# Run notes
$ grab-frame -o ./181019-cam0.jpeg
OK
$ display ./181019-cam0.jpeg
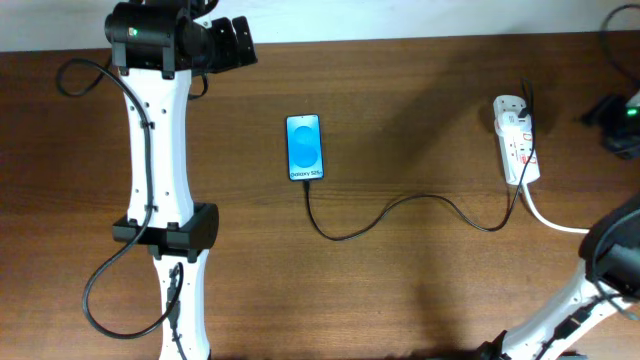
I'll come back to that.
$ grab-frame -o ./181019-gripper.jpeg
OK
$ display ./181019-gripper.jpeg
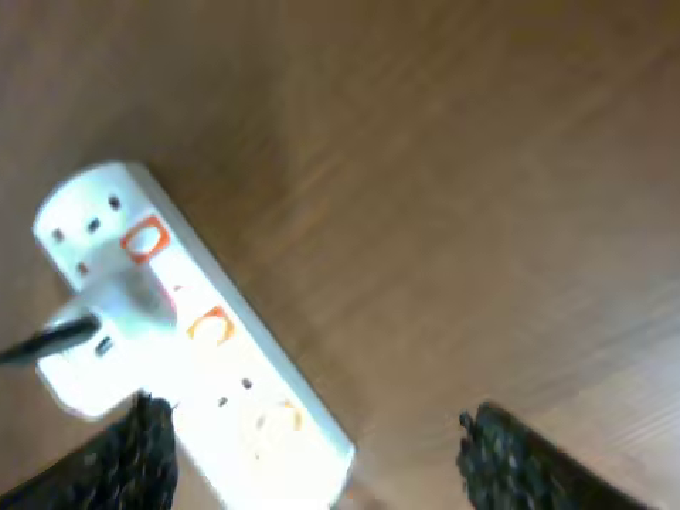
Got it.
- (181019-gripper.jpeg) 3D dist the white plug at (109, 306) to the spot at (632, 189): 21.9 centimetres
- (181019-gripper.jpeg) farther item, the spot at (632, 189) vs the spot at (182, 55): the spot at (182, 55)
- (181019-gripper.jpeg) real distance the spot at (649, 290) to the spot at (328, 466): 15.8 centimetres
